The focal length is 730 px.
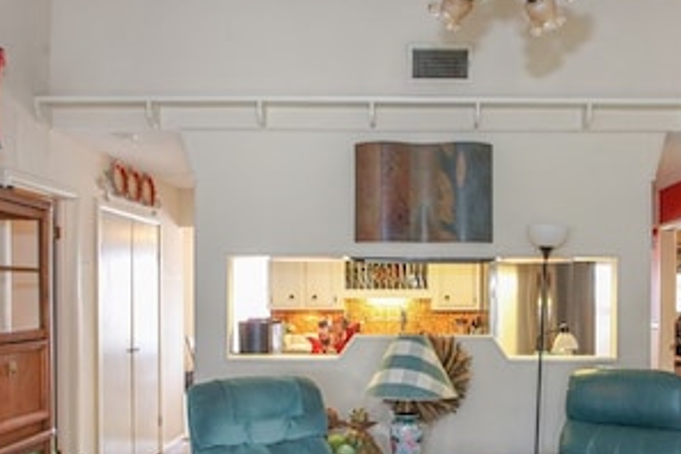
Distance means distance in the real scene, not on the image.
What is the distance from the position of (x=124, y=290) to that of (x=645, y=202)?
12.6 ft

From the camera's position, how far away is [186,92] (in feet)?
15.3

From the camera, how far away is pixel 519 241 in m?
4.40

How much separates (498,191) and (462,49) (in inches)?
35.0

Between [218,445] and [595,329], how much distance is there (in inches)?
99.9

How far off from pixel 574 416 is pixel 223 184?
2.50m

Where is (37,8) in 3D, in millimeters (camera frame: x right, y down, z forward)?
(-1736, -1247, 4650)

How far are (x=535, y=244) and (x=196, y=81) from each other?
7.49 feet

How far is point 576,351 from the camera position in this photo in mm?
4582

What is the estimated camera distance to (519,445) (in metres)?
4.30

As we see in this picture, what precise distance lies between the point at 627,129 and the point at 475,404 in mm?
1930

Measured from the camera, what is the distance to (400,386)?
144 inches

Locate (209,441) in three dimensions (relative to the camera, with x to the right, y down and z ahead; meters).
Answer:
(-0.60, 1.00, 3.35)

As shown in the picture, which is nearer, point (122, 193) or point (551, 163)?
point (551, 163)

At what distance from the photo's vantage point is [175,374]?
6.85 m

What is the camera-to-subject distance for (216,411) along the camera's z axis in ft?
11.1

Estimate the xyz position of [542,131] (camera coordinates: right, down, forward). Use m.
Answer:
(1.25, -0.58, 4.47)

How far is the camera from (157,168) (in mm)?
5932

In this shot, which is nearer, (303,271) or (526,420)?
(526,420)

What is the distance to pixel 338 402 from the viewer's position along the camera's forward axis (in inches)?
175

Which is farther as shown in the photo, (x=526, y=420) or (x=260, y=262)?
(x=260, y=262)
